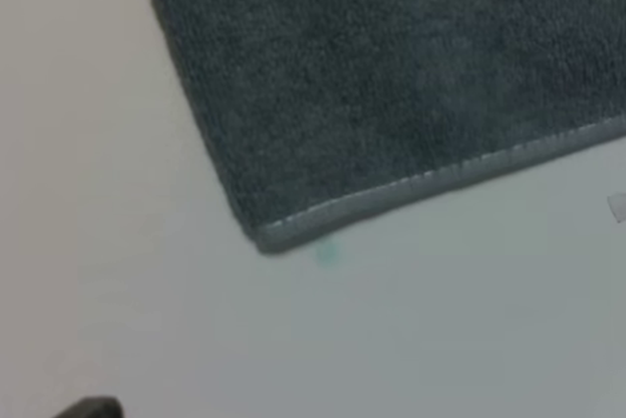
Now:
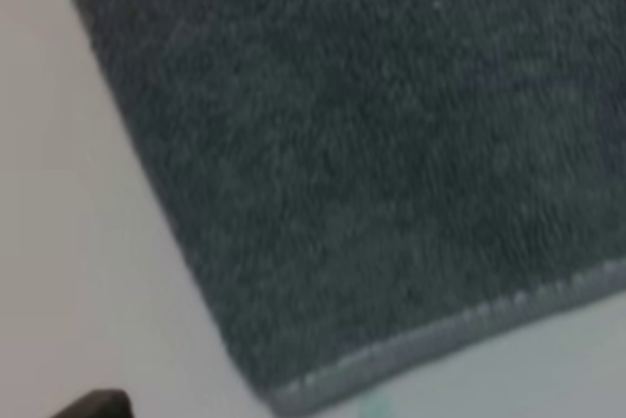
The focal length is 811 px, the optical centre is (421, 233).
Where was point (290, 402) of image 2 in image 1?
[275, 234]
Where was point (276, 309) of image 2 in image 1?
[270, 169]
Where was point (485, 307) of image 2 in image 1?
[405, 179]
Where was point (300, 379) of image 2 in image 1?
[283, 219]
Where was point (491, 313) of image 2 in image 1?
[410, 183]
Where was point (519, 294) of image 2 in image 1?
[428, 172]
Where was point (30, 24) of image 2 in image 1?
out of view
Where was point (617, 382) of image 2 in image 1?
[488, 239]
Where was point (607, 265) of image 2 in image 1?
[485, 155]
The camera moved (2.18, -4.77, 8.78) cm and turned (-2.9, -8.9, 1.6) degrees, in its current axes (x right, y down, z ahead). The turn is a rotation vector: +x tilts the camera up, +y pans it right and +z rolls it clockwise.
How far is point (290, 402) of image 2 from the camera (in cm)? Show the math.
Match in image 1: (275, 234)
Lens distortion: small
Corrected for the turn = (275, 234) rotated by (2.9, 8.9, -1.6) degrees = (402, 195)
Shift in y = 195 - 402 = -207 px
Pixels from centre = 195 - 233 = -38 px
Depth = (focal length * move down - pixels from centre * move ahead) / shift = (811 * (-4.77) - (-38) * 8.78) / (-207) = (-3868.47 - (-333.64)) / (-207) = -3534.83 / (-207) = 17.1 cm
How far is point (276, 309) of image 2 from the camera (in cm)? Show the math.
Match in image 1: (270, 169)
Lens distortion: small
Corrected for the turn = (270, 169) rotated by (2.9, 8.9, -1.6) degrees = (395, 131)
Shift in y = 131 - 309 = -178 px
Pixels from centre = 131 - 233 = -102 px
Depth = (focal length * move down - pixels from centre * move ahead) / shift = (811 * (-4.77) - (-102) * 8.78) / (-178) = (-3868.47 - (-895.56)) / (-178) = -2972.91 / (-178) = 16.7 cm
